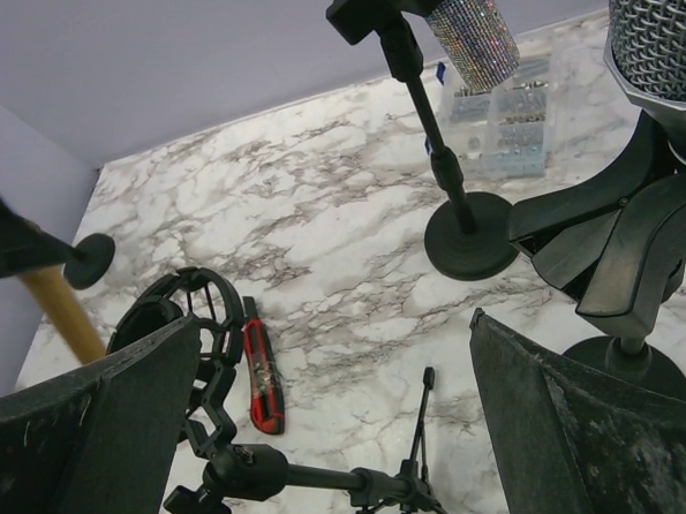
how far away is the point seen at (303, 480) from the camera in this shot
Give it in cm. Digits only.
22.6
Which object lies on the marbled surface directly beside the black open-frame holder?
A red and black utility knife lies beside the black open-frame holder.
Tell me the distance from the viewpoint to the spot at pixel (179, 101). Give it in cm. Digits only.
81.4
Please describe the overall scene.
A white and grey marble-patterned surface stands against plain, pale walls and holds several black stands, some of which support objects resembling microphones. A red and black cutter and a transparent box with compartments also rest on the surface. Two dark gripper fingers extend into view from the lower corners.
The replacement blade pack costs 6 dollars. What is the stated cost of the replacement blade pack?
The stated cost of the replacement blade pack is 6 dollars.
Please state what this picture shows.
The picture shows a marble-patterned surface holding several black stands, microphone-like objects, a utility knife and a clear compartment box, with dark gripper fingers in the foreground.
